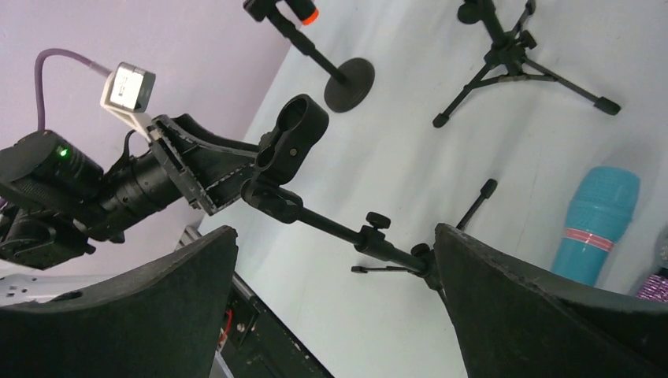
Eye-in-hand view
The camera is separated from pixel x=362, y=77 by 23.7 inches.
Measured from the camera, pixel x=452, y=344 is 14.1 inches away.
Pixel x=94, y=122 appears at a camera distance of 27.1 inches.
The distance from the camera to pixel x=330, y=257 is 20.3 inches.
Pixel x=330, y=257 lies at a distance from pixel x=94, y=122 of about 22.5 inches.
